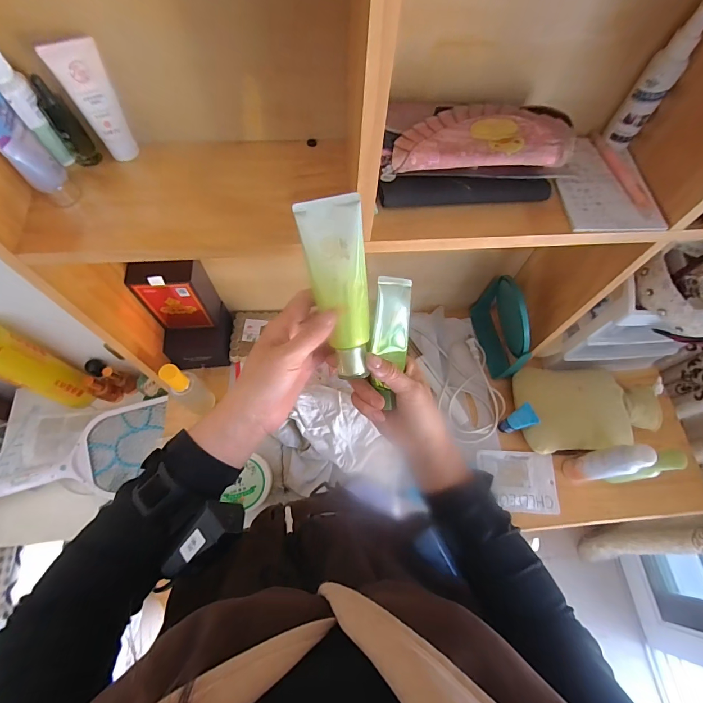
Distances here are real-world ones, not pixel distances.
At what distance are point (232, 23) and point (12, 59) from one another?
0.204 metres

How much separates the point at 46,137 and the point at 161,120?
0.107m

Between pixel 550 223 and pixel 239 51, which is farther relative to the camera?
pixel 550 223

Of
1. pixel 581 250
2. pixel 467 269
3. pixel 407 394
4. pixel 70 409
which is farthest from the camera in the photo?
pixel 70 409

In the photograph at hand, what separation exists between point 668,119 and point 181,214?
0.528m

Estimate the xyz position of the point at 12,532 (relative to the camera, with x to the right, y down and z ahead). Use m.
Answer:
(-0.783, 0.422, 0.821)

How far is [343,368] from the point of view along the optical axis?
0.314 m

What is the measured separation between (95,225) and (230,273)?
284 mm

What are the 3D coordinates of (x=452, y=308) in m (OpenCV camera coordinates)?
(0.216, -0.088, 0.784)

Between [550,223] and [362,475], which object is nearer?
[550,223]

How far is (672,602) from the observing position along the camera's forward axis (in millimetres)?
1019

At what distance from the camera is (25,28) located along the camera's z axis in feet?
1.097

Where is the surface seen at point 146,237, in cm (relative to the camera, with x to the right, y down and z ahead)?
(-21.0, -11.5, 38.4)

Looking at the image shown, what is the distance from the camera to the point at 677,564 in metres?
0.995

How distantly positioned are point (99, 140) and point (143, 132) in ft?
0.144

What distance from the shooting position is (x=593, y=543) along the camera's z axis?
3.722ft

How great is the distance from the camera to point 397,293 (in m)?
0.331

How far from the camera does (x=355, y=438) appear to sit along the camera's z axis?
23.43 inches

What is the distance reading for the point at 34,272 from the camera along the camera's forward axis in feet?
1.247

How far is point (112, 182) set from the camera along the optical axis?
15.94 inches

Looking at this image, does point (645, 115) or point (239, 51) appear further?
point (645, 115)

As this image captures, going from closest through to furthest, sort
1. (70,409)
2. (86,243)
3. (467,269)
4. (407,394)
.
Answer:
(407,394) → (86,243) → (467,269) → (70,409)

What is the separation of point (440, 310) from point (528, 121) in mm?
424
